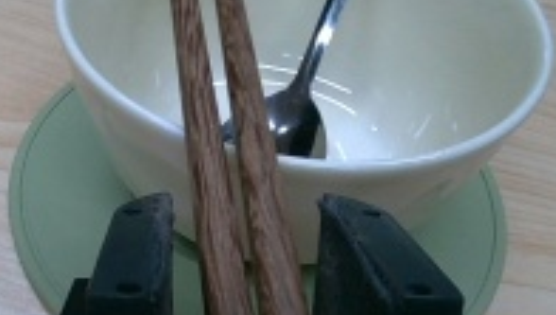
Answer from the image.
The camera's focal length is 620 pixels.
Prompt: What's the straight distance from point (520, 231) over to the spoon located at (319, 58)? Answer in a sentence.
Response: distance from point (520, 231) to the spoon located at (319, 58) is roughly 8.7 cm

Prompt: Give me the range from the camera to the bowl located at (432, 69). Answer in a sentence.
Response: The bowl located at (432, 69) is at a depth of 20.0 cm.

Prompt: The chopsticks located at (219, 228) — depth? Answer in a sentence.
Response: The distance from the camera to the chopsticks located at (219, 228) is 9.1 cm.

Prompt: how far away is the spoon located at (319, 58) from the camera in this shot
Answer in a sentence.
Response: The camera sees the spoon located at (319, 58) at a depth of 19.4 cm.

